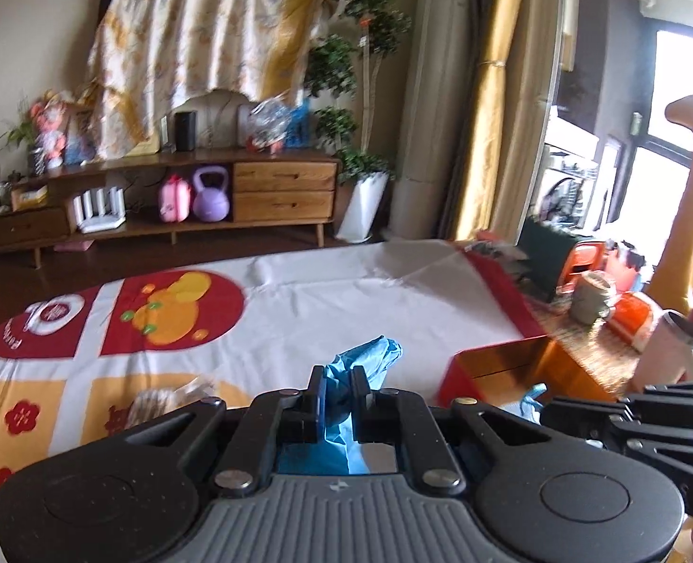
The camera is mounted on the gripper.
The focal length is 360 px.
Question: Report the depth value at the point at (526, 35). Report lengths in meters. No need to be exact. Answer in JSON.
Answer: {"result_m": 1.3}

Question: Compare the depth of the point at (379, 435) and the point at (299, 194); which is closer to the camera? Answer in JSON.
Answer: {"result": "point at (379, 435)"}

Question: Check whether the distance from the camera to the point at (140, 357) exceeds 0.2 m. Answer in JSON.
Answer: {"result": true}

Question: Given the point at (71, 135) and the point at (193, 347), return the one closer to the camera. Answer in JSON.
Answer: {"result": "point at (193, 347)"}

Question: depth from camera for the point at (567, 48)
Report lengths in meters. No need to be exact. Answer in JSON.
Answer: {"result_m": 1.7}

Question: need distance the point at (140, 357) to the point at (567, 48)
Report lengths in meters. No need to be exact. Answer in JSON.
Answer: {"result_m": 2.9}

